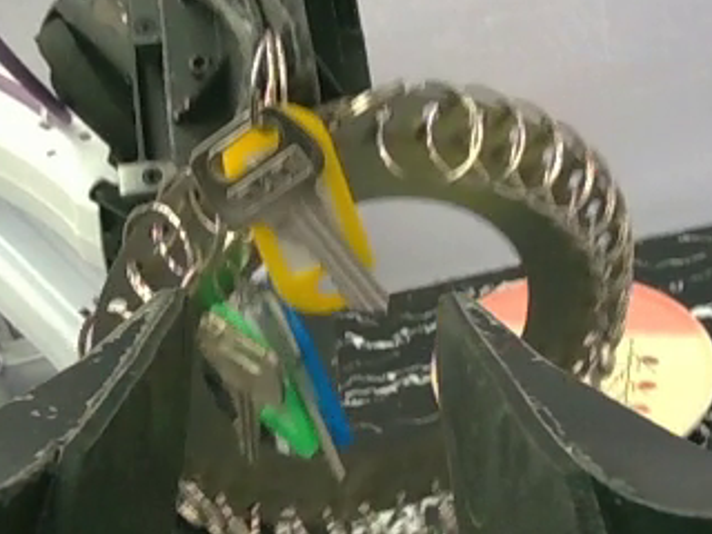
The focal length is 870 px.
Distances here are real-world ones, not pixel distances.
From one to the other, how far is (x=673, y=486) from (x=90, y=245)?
0.372m

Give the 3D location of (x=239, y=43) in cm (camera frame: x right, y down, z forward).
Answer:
(-2.6, -4.9, 18.7)

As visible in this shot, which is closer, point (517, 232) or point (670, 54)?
point (517, 232)

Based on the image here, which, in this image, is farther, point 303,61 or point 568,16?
point 568,16

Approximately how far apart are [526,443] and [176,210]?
4.26 inches

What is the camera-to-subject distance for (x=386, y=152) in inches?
6.66

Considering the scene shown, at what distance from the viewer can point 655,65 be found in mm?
771

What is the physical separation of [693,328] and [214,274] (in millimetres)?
583

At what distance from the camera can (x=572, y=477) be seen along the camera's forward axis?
0.246ft

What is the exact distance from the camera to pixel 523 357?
112 millimetres

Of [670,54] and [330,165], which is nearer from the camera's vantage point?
[330,165]

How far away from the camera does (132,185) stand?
0.254 meters

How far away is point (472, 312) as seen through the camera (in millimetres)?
129

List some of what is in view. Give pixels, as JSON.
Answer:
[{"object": "keyring", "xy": [564, 214]}, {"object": "ring", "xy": [575, 270]}]

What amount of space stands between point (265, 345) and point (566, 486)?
0.374ft

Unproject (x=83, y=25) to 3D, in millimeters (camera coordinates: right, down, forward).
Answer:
(-108, -96, 334)

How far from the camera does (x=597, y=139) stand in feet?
2.656

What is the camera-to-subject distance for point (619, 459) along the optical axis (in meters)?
0.080
